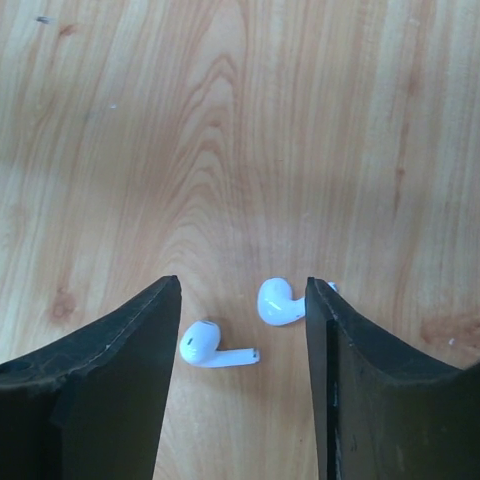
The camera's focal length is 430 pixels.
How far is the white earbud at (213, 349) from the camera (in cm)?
18.0
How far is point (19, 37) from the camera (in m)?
0.21
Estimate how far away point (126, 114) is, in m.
0.20
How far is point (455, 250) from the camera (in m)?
0.17
